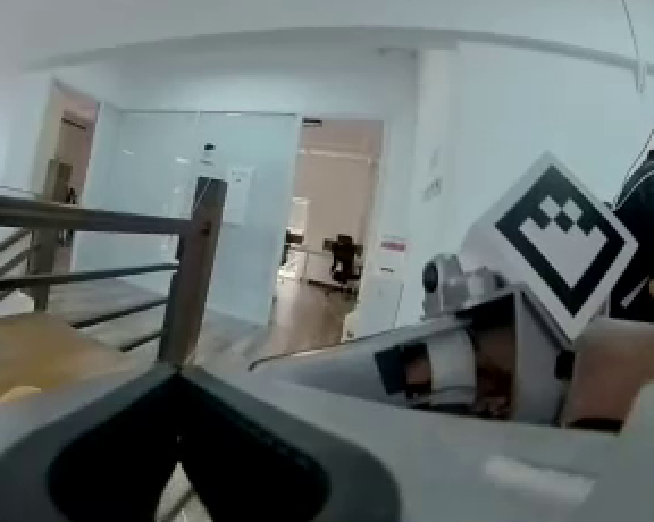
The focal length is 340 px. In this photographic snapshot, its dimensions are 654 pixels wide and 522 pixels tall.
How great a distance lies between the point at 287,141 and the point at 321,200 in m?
2.294

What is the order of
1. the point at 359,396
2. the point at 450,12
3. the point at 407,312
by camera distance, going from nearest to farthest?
the point at 359,396 → the point at 450,12 → the point at 407,312

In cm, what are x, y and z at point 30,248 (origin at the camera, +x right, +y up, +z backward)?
(-210.0, 1.3, -186.9)

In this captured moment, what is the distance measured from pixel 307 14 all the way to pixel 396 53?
187.3cm

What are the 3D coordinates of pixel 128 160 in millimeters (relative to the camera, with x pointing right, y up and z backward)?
(-2204, 1145, -3341)

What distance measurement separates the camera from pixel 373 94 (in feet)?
10.571

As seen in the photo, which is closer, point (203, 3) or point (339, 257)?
point (203, 3)

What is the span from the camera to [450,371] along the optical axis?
16.3cm

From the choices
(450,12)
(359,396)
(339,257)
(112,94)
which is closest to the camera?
(359,396)

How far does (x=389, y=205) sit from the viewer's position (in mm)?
3239

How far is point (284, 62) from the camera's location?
3.135m

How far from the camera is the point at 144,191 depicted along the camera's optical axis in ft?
11.064

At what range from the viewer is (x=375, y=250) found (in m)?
2.930

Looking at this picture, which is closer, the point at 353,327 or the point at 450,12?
the point at 450,12

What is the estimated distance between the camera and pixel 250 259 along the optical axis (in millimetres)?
3513

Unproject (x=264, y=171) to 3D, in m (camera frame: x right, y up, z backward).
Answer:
(-0.593, 0.900, -3.398)

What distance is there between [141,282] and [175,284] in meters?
2.283

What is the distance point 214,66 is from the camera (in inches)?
122.61

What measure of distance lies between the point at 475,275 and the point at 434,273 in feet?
0.120

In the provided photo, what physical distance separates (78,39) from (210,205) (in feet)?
5.577

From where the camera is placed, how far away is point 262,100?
3212 millimetres

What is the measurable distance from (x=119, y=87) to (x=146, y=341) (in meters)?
3.308

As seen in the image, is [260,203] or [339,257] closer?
[260,203]
